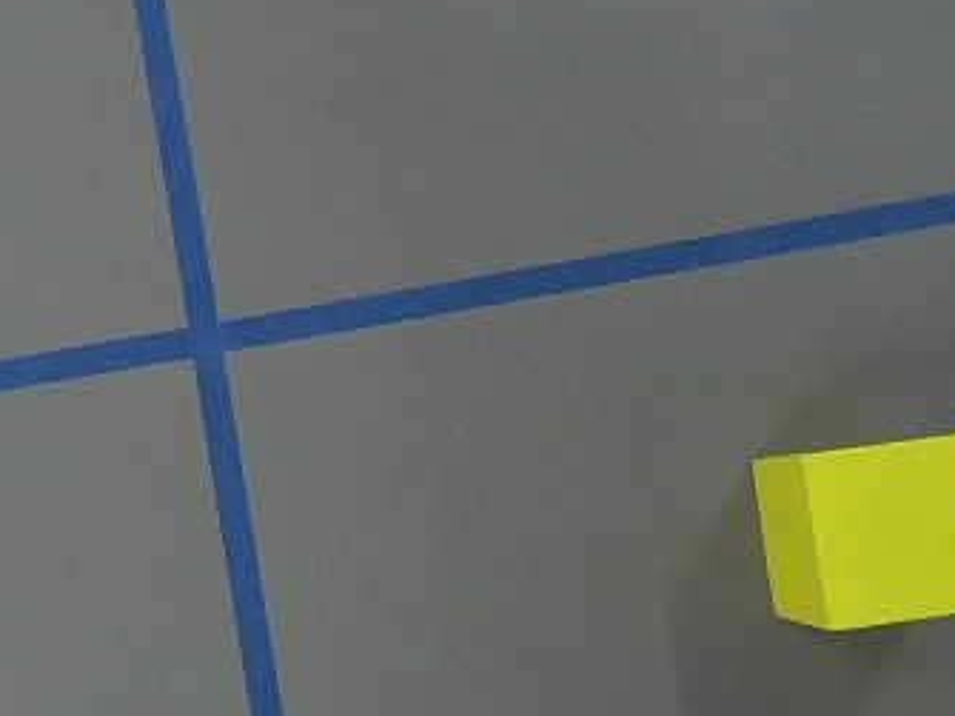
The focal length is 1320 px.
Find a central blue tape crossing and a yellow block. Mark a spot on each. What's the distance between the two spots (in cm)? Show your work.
Central blue tape crossing: at (257, 623), depth ≈ 41.8 cm
Yellow block: at (873, 529), depth ≈ 36.9 cm
Gap across the image ≈ 17.9 cm
Depth gap = 41.8 - 36.9 = 4.9 cm
Distance = sqrt(gap across the image^2 + depth gap^2) = sqrt(17.9^2 + 4.9^2) = 18.6 cm
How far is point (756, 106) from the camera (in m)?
0.431
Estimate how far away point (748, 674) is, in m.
0.415
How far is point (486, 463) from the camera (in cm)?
42.2
